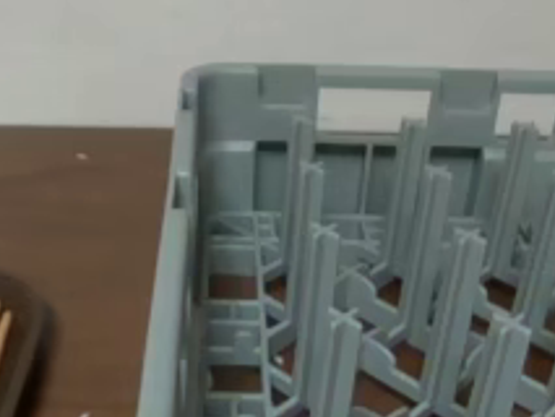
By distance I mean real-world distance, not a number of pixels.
Prompt: Any idea how far the spot at pixel x=241, y=246 is from the spot at pixel x=295, y=267? Round it.
Response: A straight line from the spot at pixel x=241, y=246 to the spot at pixel x=295, y=267 would be 4 centimeters long.

Prompt: Say which is nearer to the lens: the spot at pixel x=504, y=384 or the spot at pixel x=295, y=267.
Response: Looking at the spot at pixel x=504, y=384 and the spot at pixel x=295, y=267, what sits nearer the lens is the spot at pixel x=504, y=384.

Prompt: Could you estimate how far the spot at pixel x=376, y=295 is from the camera? Round it.
Response: The picture puts the spot at pixel x=376, y=295 at a depth of 41 centimeters.

Prompt: What depth would a depth sensor at the camera report for the spot at pixel x=144, y=157? Round it.
Response: In this image, the depth of the spot at pixel x=144, y=157 is roughly 57 centimeters.

Prompt: Give me the range from the camera to the spot at pixel x=254, y=43. Round it.
Response: The camera is separated from the spot at pixel x=254, y=43 by 60 centimeters.

